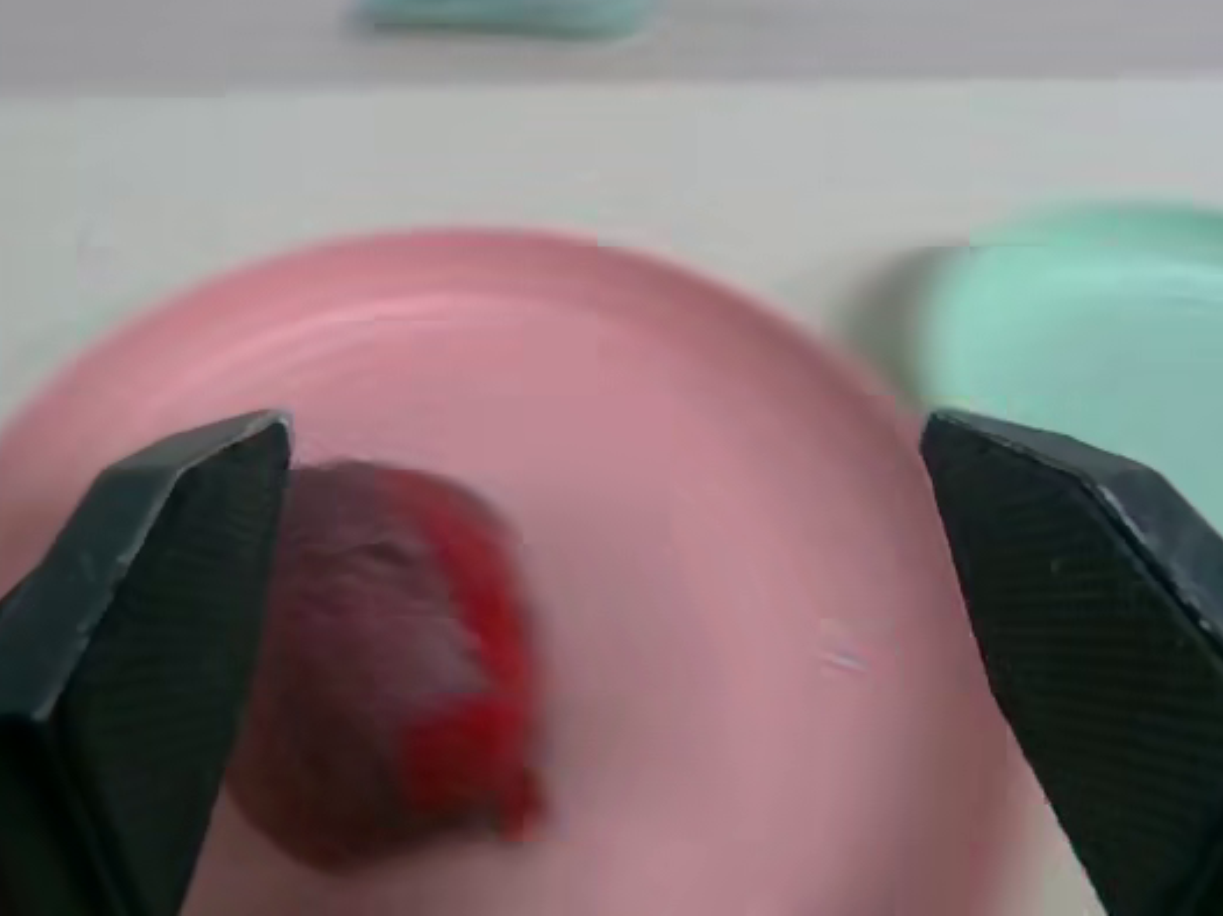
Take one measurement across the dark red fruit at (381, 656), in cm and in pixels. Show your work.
Actual size ≈ 5.5 cm
Opposite edges: (377, 463), (386, 855)
Size in pixels = sqrt((386 - 377)^2 + (855 - 463)^2) = 392 px
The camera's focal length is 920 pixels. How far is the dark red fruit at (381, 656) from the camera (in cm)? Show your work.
Depth = focal length * actual size / size in pixels = 920 * 5.5 / 392 = 12.9 cm
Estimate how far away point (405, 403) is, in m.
0.214
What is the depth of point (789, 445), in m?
0.205
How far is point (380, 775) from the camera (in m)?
0.120
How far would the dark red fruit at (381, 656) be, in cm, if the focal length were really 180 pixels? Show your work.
Depth = focal length * actual size / size in pixels = 180 * 5.5 / 392 = 2.5 cm
